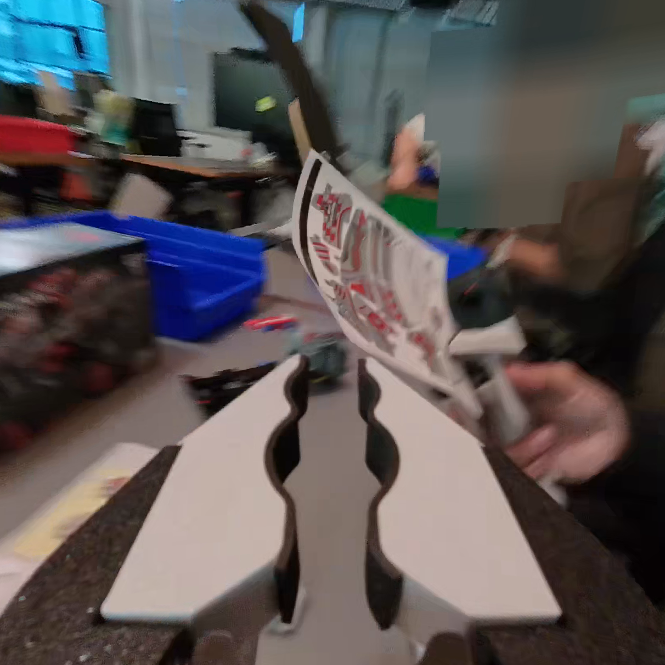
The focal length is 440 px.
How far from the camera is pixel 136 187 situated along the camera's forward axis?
3.343 meters

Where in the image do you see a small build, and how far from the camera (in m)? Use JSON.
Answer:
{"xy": [321, 354], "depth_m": 0.491}

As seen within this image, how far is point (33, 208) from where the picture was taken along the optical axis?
2200 mm

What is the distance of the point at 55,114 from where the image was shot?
5191mm

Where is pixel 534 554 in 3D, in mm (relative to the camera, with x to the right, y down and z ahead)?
(33, 37, 67)

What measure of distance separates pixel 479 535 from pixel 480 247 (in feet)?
4.406

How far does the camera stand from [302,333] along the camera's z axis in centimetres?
45.9

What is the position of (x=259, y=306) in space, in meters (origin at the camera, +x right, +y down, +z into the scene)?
(-0.123, -0.033, 0.765)

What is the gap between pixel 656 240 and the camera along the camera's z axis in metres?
1.162

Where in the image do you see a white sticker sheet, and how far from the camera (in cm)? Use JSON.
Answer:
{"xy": [373, 275], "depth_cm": 23.0}

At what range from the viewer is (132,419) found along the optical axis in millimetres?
418

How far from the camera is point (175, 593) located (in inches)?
2.38

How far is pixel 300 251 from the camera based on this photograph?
0.671 ft

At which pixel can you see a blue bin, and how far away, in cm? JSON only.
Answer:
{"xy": [202, 280], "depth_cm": 77.1}

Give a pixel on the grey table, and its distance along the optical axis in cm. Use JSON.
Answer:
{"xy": [94, 451], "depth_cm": 36.6}

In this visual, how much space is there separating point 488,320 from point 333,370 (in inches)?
7.56
